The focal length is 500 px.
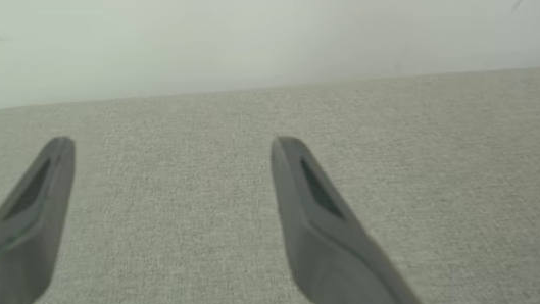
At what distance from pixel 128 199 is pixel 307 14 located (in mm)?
327

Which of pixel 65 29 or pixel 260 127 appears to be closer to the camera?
pixel 260 127

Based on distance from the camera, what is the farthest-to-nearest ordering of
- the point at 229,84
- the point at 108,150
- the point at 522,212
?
1. the point at 229,84
2. the point at 108,150
3. the point at 522,212

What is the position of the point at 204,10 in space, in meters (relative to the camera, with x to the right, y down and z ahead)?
(-0.068, -0.148, 0.505)

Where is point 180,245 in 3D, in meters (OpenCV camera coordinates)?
(-0.046, 0.047, 0.249)

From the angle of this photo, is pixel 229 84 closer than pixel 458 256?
No

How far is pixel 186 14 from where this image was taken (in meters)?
0.503

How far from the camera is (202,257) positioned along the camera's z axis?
0.801ft

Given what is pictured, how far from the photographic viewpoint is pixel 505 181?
296 mm

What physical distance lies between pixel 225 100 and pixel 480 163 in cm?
17.8

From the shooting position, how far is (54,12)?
47.6 cm

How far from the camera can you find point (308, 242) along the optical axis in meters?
0.085

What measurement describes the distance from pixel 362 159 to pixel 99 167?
16.2 centimetres

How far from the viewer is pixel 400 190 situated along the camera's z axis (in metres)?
0.287

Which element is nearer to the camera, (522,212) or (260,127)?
(522,212)

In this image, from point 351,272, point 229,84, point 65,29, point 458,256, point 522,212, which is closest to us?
point 351,272

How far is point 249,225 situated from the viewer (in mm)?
262

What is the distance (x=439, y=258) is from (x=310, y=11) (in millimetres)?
342

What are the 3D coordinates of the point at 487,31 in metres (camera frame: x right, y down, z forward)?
(0.229, -0.131, 0.576)

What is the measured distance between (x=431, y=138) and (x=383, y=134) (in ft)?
0.092

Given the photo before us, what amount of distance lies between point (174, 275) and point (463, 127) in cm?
21.5

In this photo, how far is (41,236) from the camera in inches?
2.98

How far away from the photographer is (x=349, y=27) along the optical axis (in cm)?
54.4
